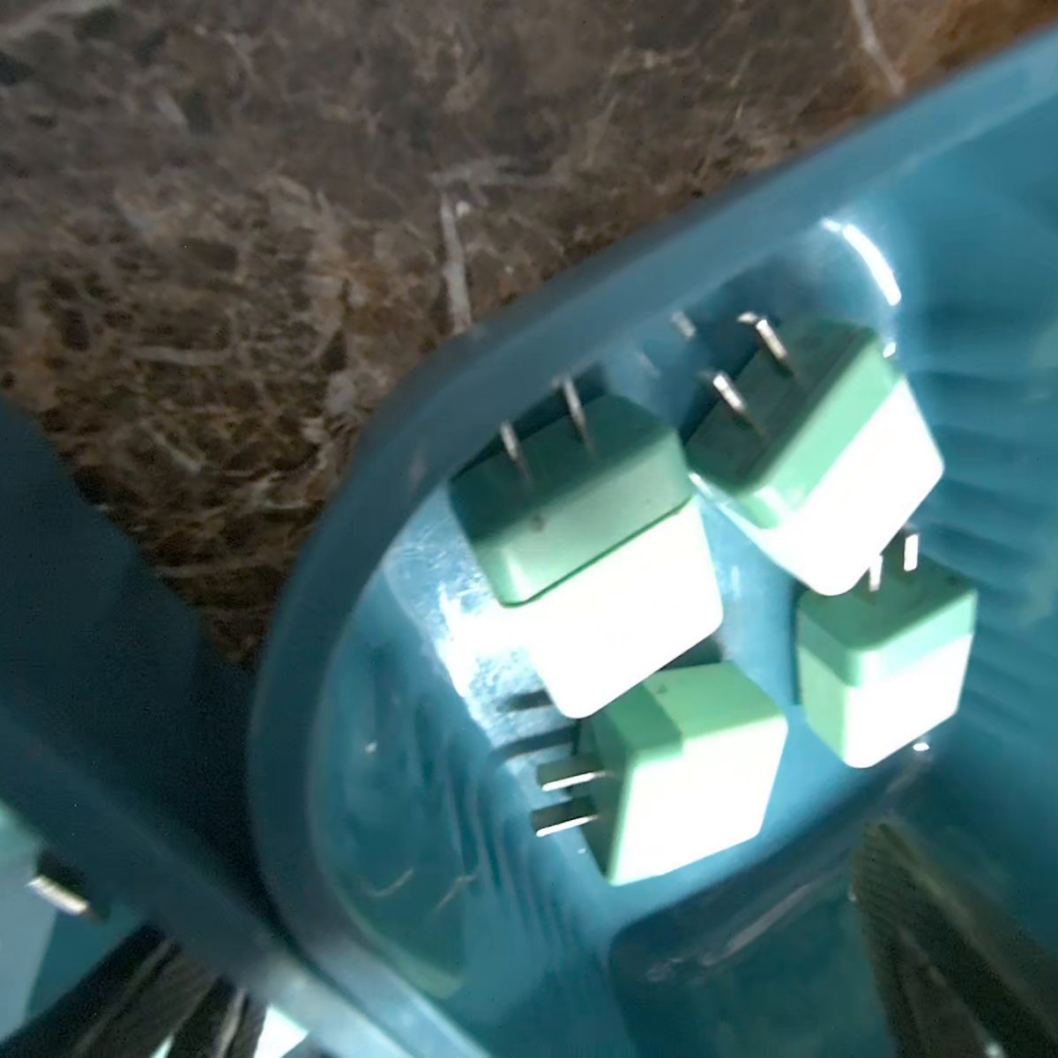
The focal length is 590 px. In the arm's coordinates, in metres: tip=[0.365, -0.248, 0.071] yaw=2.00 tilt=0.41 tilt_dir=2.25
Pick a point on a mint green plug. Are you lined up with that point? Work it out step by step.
Mint green plug: at (688, 740)
Where the gripper would land: (484, 674)
Error right in the picture ≈ 0.041 m
Error up in the picture ≈ -0.012 m
Picture right, in the arm's axes = (cos(yaw), sin(yaw)) = (cos(2.00), sin(2.00)) = (-0.416, 0.909)
Picture up, in the arm's axes = (-sin(yaw), cos(yaw)) = (-0.909, -0.416)
Move = error right × picture right + error up × picture up = 0.041 × (-0.416, 0.909) + (-0.012) × (-0.909, -0.416) = (-0.006, 0.042) m
New position = tip + move = (0.365, -0.248) + (-0.006, 0.042) = (0.359, -0.206) m
Length of the move = √((-0.006)² + 0.042²) = 0.042 m
Lined up (within 0.02 m)? 0.042 ≥ 0.02, so no
